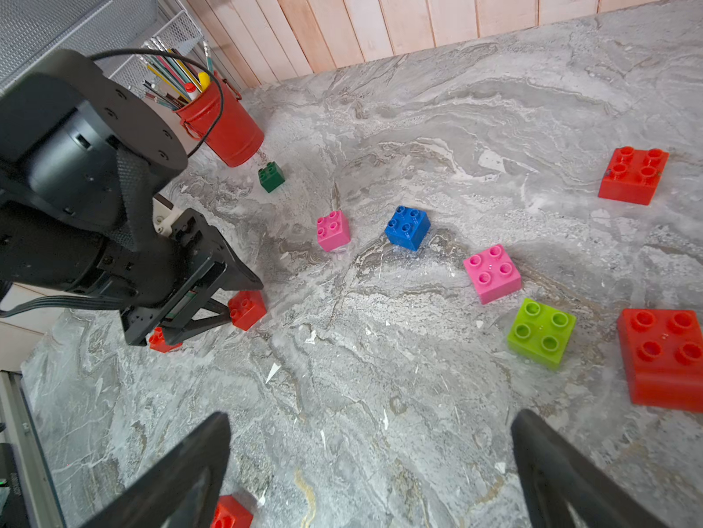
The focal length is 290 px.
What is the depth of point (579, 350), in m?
0.20
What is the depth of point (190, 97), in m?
0.47
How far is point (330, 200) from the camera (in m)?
0.39
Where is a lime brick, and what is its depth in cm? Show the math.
Location: (541, 332)
Endpoints: (530, 358), (550, 307)
Apparent span = √((550 − 530)² + (358 − 307)²) = 55 px
Actual span ≈ 3.5 cm
Distance = focal length × actual span ÷ apparent span = 290 × 3.5 ÷ 55 = 18.5 cm
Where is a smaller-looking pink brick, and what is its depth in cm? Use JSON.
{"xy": [494, 273], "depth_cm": 22.6}
